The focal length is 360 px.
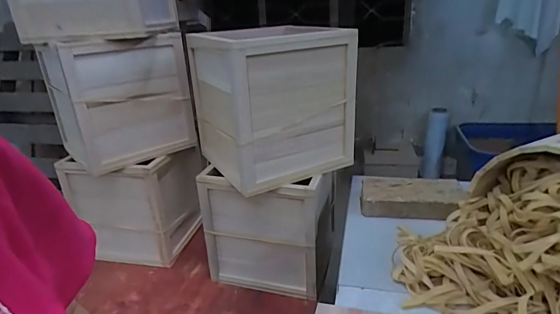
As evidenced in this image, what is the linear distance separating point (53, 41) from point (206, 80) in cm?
33.8

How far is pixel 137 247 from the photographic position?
1028mm

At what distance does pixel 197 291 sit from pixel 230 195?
29.6 cm

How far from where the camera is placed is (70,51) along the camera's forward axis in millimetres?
776

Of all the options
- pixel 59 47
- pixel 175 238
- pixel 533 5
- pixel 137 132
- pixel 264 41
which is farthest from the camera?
pixel 533 5

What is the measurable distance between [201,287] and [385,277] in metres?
0.537

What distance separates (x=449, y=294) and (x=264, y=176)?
14.85 inches

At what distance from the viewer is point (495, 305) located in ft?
1.661

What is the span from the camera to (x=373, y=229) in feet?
2.426

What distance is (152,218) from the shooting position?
3.225 ft

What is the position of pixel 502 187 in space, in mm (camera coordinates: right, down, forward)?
(364, 51, 594)

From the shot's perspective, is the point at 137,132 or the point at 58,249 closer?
the point at 58,249

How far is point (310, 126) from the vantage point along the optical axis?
0.784 m

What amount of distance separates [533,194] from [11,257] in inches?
24.27

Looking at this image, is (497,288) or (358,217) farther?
(358,217)

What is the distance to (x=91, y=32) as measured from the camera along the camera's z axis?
2.558 ft

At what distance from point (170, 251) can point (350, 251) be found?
57.6cm

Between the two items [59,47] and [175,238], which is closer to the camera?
[59,47]

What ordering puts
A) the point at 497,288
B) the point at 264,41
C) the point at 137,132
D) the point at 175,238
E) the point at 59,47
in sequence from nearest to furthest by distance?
the point at 497,288 → the point at 264,41 → the point at 59,47 → the point at 137,132 → the point at 175,238

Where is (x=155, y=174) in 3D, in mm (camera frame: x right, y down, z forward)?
(-319, 45, 928)

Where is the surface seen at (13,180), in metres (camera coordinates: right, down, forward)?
(-0.173, 0.015, 0.235)

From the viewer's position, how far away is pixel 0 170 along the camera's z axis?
0.735 feet

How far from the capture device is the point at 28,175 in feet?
0.818
